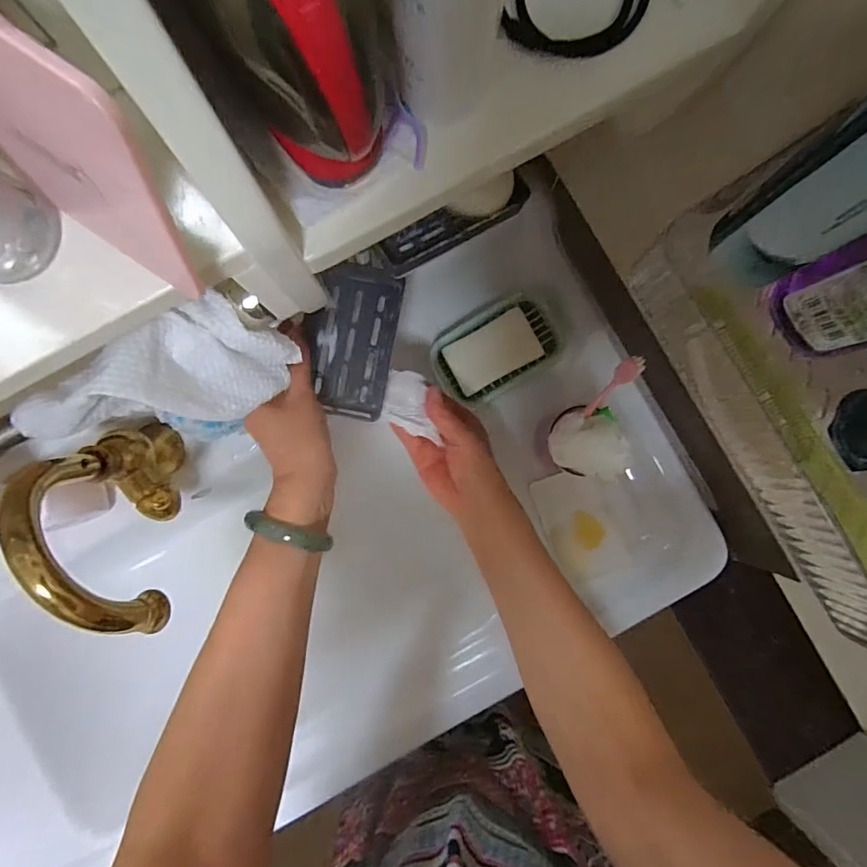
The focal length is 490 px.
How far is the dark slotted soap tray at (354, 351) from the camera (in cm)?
42.2
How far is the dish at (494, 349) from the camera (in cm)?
53.0
